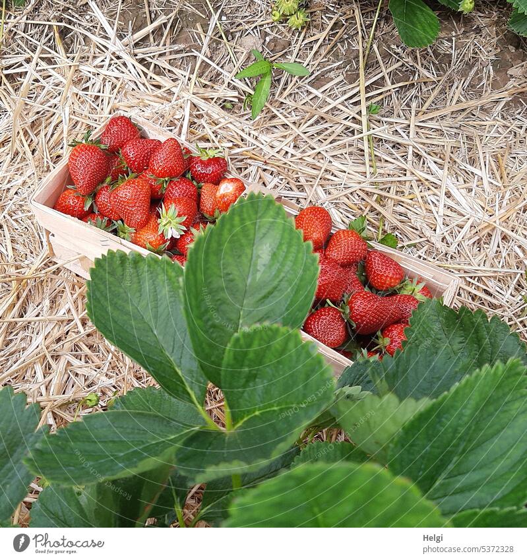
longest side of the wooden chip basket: 338 millimetres
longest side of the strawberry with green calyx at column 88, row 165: 50 millimetres
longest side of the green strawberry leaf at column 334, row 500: 77 millimetres
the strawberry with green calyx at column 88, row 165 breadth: 33 millimetres
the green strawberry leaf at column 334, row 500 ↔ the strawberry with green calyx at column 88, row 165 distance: 399 millimetres
